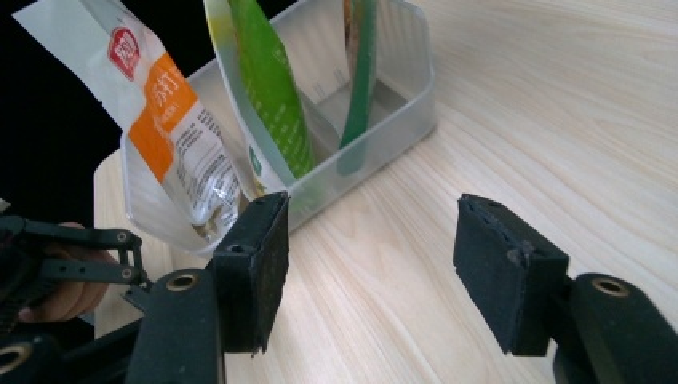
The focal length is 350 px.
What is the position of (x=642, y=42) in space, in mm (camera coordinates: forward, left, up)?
(261, -229, 113)

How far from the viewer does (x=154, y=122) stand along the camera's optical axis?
207 millimetres

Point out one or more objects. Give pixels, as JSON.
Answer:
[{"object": "bin", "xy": [400, 103]}]

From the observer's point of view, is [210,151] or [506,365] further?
[210,151]

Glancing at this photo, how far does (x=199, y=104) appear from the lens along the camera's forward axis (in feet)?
0.87

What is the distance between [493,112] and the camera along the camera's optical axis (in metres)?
0.28

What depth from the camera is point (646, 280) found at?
0.590 ft

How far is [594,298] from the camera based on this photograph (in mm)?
61

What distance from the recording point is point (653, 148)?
215mm

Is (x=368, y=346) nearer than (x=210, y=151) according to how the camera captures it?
Yes

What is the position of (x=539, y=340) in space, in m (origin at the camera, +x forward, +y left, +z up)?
(0.073, -0.043, -0.032)

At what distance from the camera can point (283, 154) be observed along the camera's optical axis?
0.23m

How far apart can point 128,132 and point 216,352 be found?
0.17m

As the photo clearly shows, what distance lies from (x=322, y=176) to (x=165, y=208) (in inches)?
5.08

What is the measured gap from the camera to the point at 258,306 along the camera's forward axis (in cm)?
7.2

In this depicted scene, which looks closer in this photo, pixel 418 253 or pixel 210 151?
pixel 418 253

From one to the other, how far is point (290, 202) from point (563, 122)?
205mm

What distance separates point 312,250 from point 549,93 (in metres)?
0.22
